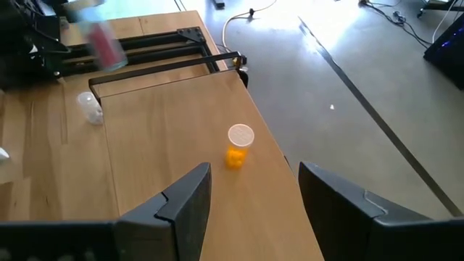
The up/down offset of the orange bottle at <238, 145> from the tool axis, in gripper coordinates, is 0.037 m down.
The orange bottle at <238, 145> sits 0.118 m from the gripper's fingertips.
